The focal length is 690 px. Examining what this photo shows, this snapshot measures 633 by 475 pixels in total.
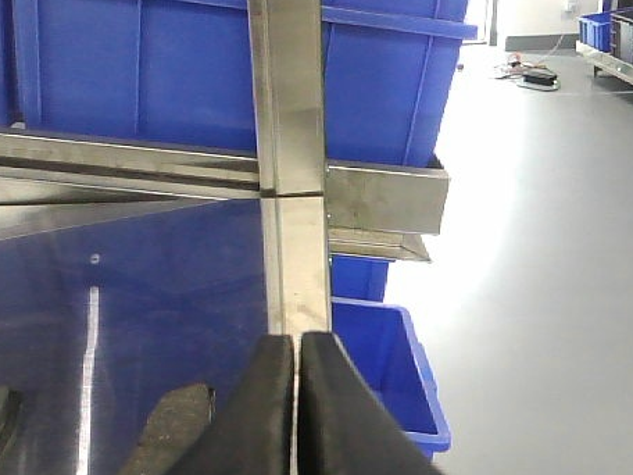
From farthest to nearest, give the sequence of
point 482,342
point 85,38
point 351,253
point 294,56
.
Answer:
point 482,342
point 351,253
point 85,38
point 294,56

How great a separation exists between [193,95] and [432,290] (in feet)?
5.307

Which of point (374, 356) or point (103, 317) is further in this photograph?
point (374, 356)

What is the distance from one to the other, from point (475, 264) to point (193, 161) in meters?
1.819

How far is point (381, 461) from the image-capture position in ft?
0.261

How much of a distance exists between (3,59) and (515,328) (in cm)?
163.9

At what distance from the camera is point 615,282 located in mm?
2223

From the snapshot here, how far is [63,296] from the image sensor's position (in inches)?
18.98

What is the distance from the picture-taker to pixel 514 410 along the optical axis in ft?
5.539

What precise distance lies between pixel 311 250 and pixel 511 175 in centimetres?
273.5

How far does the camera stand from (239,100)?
70.1cm

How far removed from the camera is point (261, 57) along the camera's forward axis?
1.946 ft

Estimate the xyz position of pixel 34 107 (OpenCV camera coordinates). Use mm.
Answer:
(-293, -135, 700)

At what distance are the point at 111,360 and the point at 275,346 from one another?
1.037ft

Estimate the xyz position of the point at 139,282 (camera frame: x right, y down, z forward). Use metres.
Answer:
(-0.129, 0.033, 0.496)

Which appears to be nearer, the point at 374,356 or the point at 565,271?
the point at 374,356

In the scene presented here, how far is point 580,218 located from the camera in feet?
8.752

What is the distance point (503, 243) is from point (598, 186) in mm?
721

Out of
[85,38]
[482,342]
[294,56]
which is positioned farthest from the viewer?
[482,342]

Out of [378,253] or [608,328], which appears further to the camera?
[608,328]

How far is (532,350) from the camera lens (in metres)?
1.900

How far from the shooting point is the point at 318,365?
10.8cm

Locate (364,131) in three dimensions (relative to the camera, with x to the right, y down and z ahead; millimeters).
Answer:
(50, -113, 724)
